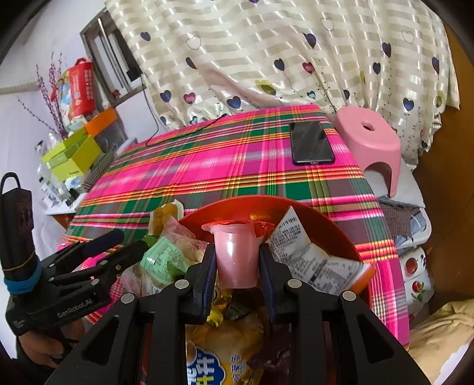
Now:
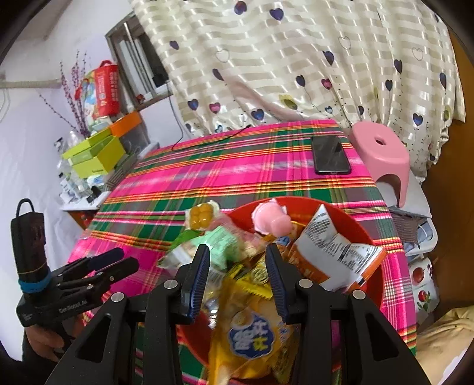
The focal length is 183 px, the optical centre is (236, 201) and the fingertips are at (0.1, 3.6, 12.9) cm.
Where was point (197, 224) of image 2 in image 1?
[160, 227]
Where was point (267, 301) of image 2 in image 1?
[217, 330]
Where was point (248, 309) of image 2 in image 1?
[192, 343]
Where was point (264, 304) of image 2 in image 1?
[213, 335]
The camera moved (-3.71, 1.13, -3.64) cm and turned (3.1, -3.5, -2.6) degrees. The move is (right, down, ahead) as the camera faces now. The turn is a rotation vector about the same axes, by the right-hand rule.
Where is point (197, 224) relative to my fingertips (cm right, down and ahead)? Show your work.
In image 1: (160, 227)
Lens distortion: too large to triangulate
Depth ≈ 29.8 cm
Right of the camera ≈ -6.4 cm
Down from the camera ≈ 3.9 cm
From the fingertips = (right, down, depth) - fingertips = (-6.4, 3.9, 29.8) - (0.1, 3.6, 12.9) = (-6.5, 0.3, 16.9) cm
Would closing now pinch that exact spot? no
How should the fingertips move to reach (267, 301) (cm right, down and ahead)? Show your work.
In image 1: (217, 330)
Lens distortion: too large to triangulate
Depth ≈ 13.5 cm
Right of the camera ≈ 2.6 cm
Down from the camera ≈ 8.3 cm
From the fingertips = (right, down, depth) - fingertips = (2.6, 8.3, 13.5) - (0.1, 3.6, 12.9) = (2.5, 4.7, 0.6) cm
Would closing now pinch that exact spot? no
